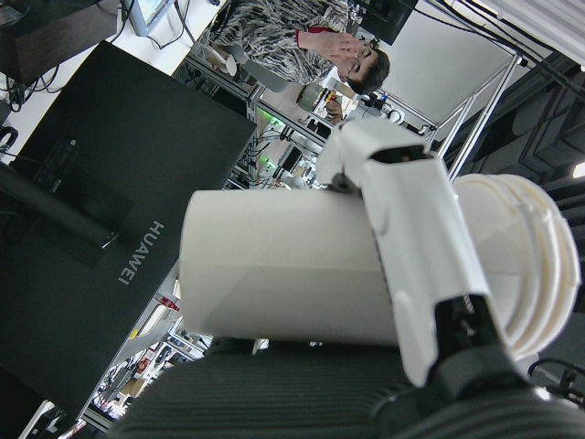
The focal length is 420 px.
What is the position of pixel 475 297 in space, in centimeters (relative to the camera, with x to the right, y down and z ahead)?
(3.8, 1.6, 8.8)

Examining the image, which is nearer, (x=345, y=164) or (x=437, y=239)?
(x=437, y=239)

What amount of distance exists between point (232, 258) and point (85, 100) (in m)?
0.69

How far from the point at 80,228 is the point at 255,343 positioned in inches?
20.90

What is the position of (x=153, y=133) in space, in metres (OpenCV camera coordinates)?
(-0.226, -0.144, 0.681)

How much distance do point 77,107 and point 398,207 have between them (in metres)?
0.74

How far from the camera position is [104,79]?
2.320 ft

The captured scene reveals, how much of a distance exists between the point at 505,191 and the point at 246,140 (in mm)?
567

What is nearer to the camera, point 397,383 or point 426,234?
point 426,234

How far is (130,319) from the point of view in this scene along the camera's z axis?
647 millimetres

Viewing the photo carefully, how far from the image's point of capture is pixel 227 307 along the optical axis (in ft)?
0.44

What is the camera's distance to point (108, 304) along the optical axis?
0.65 meters

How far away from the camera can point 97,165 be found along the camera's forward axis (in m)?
0.68

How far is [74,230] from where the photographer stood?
59.5 cm

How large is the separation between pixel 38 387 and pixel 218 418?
699 mm

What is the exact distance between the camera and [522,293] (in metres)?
0.13

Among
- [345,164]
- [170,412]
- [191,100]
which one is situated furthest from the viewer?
[191,100]

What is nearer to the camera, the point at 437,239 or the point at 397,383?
the point at 437,239

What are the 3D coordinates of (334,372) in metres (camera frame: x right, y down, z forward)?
(0.011, 0.042, 0.119)

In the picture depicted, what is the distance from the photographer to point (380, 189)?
0.330 ft

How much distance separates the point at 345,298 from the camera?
0.13 meters

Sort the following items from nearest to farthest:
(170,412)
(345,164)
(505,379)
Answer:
(505,379) → (170,412) → (345,164)

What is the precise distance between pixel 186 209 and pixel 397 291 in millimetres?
598
